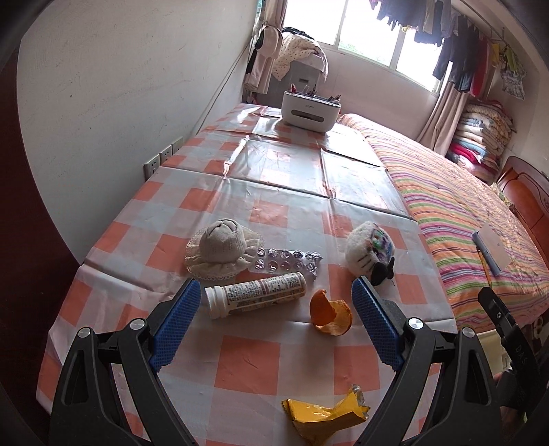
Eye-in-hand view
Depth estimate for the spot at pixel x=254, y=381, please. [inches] approximately 6 inches
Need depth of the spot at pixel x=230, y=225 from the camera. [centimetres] approximately 23 centimetres
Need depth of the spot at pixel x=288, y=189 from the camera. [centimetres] approximately 39 centimetres
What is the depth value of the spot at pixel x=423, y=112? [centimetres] approximately 200 centimetres
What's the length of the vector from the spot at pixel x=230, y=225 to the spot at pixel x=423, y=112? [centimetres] approximately 308 centimetres
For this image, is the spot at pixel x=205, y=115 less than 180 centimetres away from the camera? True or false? true
